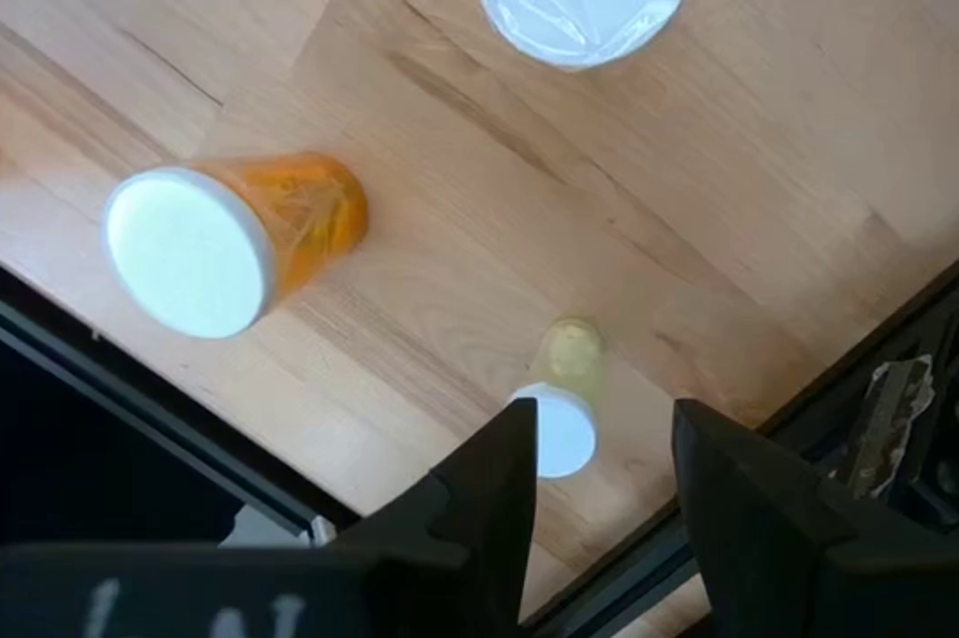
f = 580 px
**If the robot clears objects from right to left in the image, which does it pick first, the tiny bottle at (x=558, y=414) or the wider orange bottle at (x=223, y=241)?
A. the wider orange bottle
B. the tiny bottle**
B. the tiny bottle

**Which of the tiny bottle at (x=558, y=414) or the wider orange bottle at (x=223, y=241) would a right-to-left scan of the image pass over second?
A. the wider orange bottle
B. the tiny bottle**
A. the wider orange bottle

